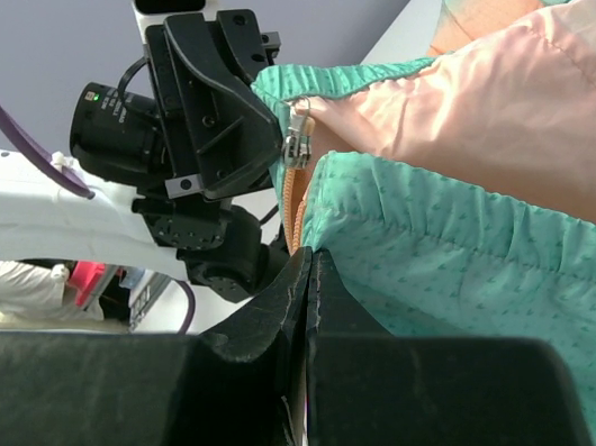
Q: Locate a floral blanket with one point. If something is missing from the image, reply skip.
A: skip
